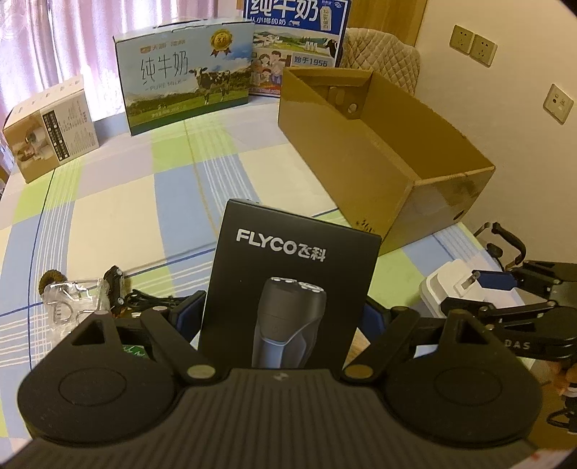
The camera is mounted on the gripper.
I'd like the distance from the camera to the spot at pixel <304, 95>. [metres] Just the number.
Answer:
0.386
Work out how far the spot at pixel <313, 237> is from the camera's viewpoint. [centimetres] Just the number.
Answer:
12.6
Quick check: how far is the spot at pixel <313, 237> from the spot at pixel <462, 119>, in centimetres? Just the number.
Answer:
93.6
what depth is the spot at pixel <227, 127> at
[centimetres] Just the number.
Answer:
50.5
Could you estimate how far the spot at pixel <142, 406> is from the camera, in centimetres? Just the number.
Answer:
4.3
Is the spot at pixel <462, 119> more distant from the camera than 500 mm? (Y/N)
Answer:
Y
